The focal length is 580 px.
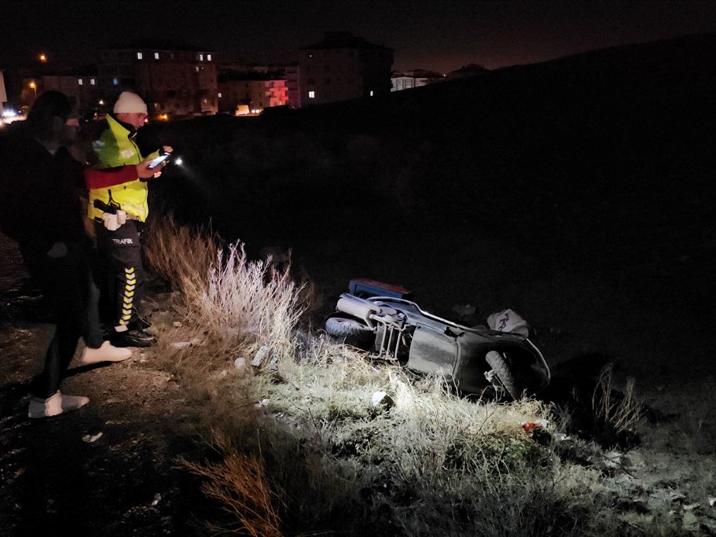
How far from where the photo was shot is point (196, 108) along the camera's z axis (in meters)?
70.8

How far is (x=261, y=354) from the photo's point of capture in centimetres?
411

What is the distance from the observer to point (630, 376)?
5.65 m

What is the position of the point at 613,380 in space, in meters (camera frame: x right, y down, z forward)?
(2.45, 1.07, 5.67)

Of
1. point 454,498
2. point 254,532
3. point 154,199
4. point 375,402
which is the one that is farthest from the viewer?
point 154,199

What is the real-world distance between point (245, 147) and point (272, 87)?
204ft

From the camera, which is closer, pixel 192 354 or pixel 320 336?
pixel 192 354

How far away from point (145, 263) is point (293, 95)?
70.3 metres

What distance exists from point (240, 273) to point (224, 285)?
7.9 inches

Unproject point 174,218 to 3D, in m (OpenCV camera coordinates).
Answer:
(-3.17, -0.87, 9.97)

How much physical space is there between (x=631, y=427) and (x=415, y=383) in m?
1.72

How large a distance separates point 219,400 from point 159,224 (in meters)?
4.73

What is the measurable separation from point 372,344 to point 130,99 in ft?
8.54

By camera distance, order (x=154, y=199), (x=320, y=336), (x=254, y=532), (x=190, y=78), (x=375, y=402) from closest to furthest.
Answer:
(x=254, y=532)
(x=375, y=402)
(x=320, y=336)
(x=154, y=199)
(x=190, y=78)

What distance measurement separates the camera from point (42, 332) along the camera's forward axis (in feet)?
14.4

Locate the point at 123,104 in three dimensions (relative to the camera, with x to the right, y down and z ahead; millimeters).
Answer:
(-1632, -1138, 3998)

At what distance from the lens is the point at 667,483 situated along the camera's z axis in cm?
368

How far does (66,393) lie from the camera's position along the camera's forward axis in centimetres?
359

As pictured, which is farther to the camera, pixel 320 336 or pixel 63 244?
pixel 320 336

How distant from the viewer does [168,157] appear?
13.7ft

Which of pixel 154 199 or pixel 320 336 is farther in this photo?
pixel 154 199

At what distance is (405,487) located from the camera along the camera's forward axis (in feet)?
9.71

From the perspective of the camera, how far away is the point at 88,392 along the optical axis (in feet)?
11.8
